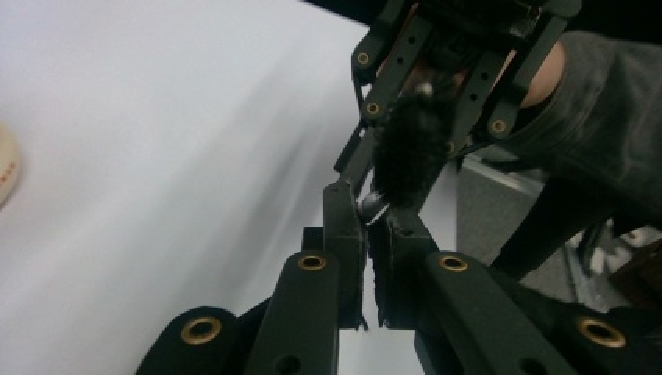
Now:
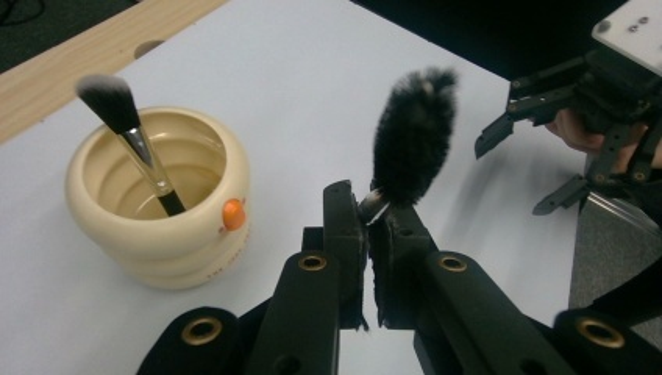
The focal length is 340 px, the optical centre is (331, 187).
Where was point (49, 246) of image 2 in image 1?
out of view
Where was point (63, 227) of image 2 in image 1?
out of view
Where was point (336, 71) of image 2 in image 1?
[178, 17]
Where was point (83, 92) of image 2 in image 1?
out of view
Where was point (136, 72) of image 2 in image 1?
out of view
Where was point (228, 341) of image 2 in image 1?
on the gripper
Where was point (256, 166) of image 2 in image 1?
[51, 109]
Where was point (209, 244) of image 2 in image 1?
out of view
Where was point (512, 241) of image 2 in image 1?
hidden
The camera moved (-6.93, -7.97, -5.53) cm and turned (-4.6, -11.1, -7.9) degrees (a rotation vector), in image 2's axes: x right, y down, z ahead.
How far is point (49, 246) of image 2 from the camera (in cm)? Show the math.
In image 1: out of view, so can't triangulate
Depth by eye: about 25.2 cm
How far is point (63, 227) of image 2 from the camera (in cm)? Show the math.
In image 1: out of view, so can't triangulate
Depth by eye: about 26.1 cm
